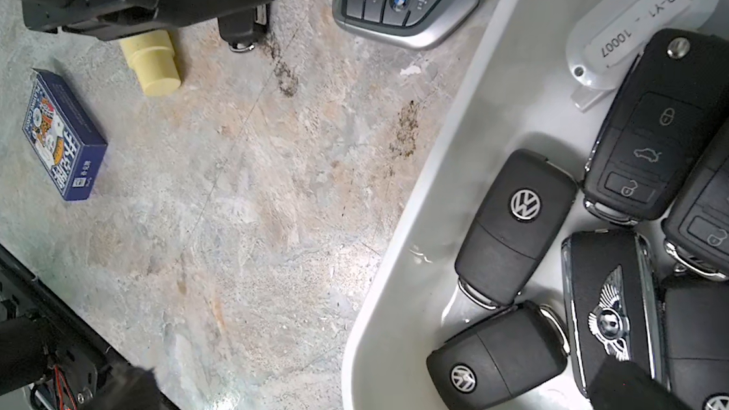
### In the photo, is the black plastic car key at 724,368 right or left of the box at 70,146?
Right.

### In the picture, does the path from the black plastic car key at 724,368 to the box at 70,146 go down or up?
Up.

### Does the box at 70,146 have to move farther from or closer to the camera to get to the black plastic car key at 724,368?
Closer.

